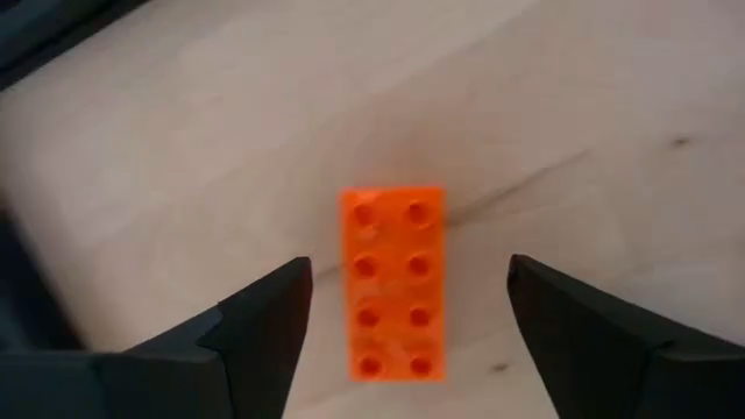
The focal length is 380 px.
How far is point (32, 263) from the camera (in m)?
0.151
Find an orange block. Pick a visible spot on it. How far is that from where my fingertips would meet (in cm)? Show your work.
Where the fingertips would meet: pixel (410, 278), depth ≈ 11.0 cm
Orange block: pixel (394, 283), depth ≈ 12.0 cm
Forward = object depth - fingertip depth = 12.0 - 11.0 = 1.0 cm
Right of the fingertips ≈ -0.4 cm
Down from the fingertips ≈ 0.3 cm
Straight-line distance = √(forward² + right² + down²) = √(1.0² + (-0.4)² + 0.3²) = 1.1 cm
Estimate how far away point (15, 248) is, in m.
0.147
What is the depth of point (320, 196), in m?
0.142
